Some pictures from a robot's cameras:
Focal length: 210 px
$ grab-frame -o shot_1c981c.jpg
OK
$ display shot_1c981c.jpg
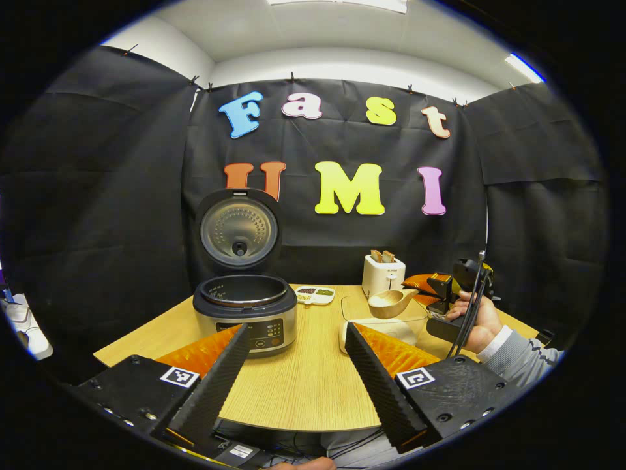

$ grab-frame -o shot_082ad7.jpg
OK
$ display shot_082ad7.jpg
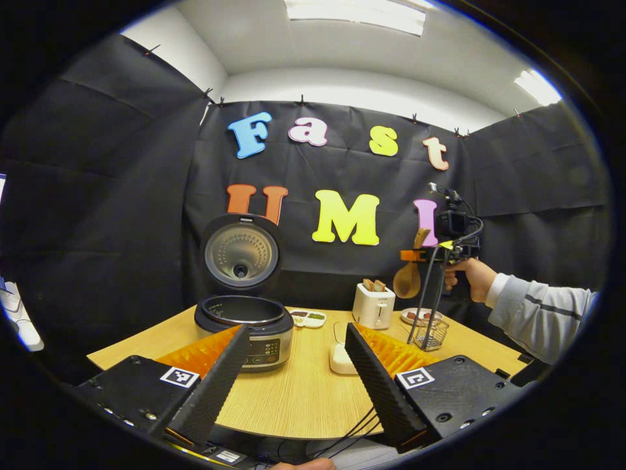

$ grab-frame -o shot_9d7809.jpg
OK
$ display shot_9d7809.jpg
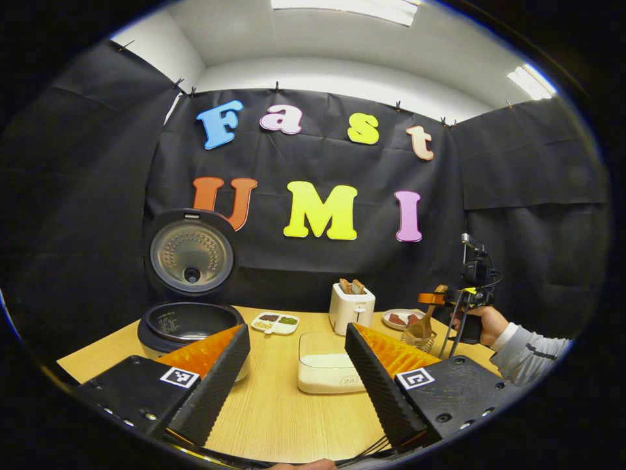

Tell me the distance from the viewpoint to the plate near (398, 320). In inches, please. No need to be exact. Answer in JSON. {"value_in": 26}
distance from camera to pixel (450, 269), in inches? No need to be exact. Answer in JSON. {"value_in": 34}
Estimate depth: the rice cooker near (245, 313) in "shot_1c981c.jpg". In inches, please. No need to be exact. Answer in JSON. {"value_in": 12}
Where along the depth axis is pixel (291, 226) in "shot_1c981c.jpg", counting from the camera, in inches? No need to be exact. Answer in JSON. {"value_in": 38}
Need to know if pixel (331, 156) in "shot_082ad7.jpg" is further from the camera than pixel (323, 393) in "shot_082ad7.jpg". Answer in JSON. {"value": true}
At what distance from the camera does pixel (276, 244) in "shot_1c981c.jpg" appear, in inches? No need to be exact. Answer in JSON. {"value_in": 21}
